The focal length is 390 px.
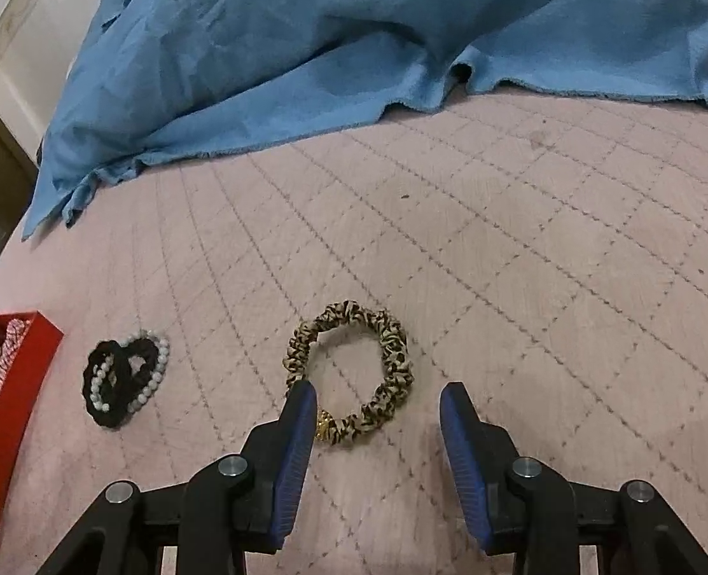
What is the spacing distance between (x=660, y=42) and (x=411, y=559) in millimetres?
377

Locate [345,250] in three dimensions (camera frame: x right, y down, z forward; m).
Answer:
(-0.005, -0.020, 0.212)

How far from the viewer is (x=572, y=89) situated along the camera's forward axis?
23.1 cm

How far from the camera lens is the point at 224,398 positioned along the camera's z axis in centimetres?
18.2

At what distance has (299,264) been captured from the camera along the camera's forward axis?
8.64 inches

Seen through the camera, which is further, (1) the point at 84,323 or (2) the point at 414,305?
(1) the point at 84,323

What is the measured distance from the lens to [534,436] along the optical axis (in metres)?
0.119

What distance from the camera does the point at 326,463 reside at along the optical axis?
14.3cm

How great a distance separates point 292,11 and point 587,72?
26.1 cm

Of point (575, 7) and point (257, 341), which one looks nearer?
point (257, 341)

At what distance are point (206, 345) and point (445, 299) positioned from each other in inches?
5.22

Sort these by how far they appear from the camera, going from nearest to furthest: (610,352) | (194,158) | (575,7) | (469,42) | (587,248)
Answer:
(610,352) → (587,248) → (575,7) → (469,42) → (194,158)

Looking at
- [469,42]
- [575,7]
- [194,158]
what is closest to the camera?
[575,7]

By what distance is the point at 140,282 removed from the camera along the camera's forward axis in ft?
0.913

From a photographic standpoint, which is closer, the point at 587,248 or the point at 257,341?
the point at 587,248

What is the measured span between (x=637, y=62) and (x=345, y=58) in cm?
26.2

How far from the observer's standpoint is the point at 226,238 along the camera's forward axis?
10.41 inches

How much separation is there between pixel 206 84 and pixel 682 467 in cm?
48.5

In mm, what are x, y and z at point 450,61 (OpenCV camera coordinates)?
(83, -201, 297)

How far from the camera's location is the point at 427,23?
279 millimetres

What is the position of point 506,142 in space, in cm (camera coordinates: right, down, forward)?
(9.5, -9.2, 22.1)

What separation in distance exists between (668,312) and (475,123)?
0.181m

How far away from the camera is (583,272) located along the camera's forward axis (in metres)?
0.148
